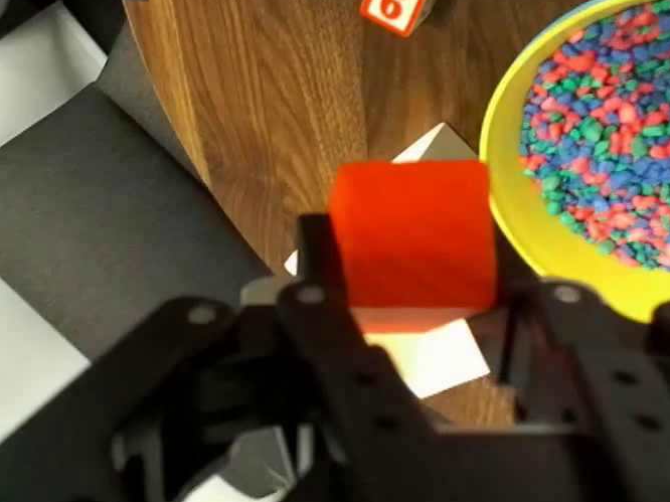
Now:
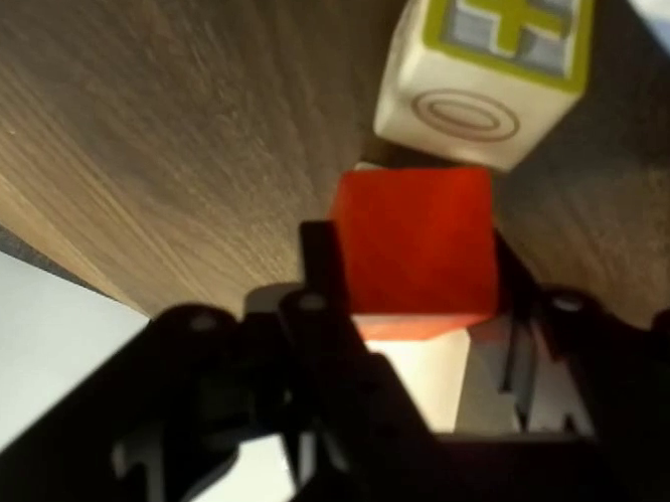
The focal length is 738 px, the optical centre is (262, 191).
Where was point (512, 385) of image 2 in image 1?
on the gripper
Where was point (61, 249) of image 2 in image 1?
[175, 91]
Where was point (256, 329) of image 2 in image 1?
on the gripper
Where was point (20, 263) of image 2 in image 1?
[47, 326]
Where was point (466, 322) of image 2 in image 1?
on the gripper
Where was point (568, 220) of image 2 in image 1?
out of view
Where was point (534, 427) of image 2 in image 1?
on the gripper
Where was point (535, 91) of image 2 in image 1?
out of view
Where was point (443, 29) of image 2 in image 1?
out of view
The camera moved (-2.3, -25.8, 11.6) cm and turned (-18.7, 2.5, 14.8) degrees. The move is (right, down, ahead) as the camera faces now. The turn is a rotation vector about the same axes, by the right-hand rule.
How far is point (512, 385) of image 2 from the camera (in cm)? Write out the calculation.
Same point in image 1: it moves with the camera, so can't triangulate
Depth ≈ 13.7 cm
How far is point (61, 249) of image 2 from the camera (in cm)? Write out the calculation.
Same point in image 1: (175, 91)
Lens distortion: small
Without the rotation = (175, 91) rotated by (18.7, -2.5, -14.8) degrees = (73, -140)
Shift in y = -140 - 249 = -389 px
Pixels from centre = -140 - 191 = -331 px
Depth = (focal length × move down - pixels from centre × move ahead) / shift = (738 × (-25.8) - (-331) × 11.6) / (-389) = (-19040.4 - (-3839.6)) / (-389) = -15200.8 / (-389) = 39.1 cm
